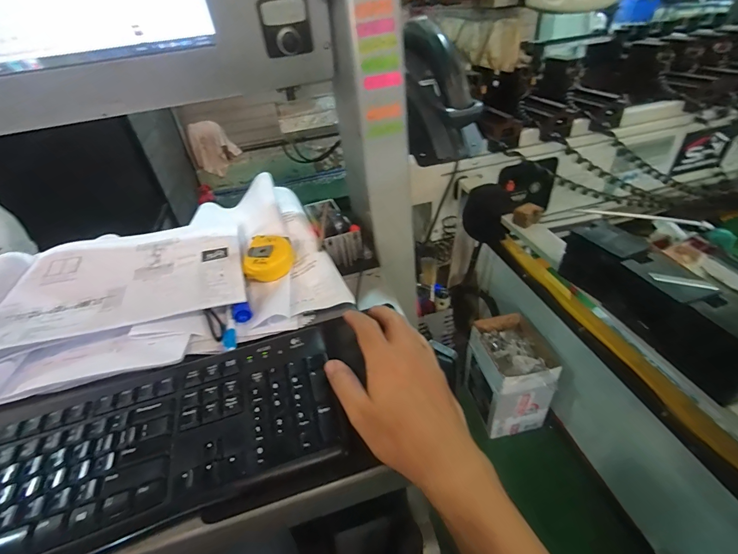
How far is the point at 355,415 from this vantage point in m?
0.287

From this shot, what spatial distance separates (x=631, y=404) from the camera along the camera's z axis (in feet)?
3.441

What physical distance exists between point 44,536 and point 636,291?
0.940 m

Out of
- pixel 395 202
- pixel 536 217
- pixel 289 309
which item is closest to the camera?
pixel 289 309

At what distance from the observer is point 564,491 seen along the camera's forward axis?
1293mm

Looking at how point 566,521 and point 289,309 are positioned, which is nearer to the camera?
point 289,309

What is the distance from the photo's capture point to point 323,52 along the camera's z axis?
0.463m

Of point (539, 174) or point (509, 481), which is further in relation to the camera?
point (539, 174)

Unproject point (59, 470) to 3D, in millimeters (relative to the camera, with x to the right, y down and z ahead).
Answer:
(-264, 165, 300)

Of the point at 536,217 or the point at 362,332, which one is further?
the point at 536,217

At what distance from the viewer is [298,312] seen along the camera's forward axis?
43.0 centimetres

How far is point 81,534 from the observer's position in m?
0.267

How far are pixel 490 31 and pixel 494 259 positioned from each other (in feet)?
3.090

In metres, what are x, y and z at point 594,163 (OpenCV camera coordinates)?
(1.203, -0.605, 1.879)

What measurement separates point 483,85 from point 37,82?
1.737 m

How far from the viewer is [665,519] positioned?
99.7cm

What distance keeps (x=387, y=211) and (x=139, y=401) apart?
14.09 inches

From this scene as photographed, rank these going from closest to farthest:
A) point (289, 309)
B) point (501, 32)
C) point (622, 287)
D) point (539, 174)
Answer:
point (289, 309), point (622, 287), point (501, 32), point (539, 174)

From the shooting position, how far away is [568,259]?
914 millimetres

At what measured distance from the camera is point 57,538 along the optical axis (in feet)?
0.869

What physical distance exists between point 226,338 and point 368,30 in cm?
37.6

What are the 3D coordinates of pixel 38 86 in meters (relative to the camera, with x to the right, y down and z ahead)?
(-0.384, -0.220, 0.408)

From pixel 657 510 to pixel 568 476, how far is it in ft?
1.014
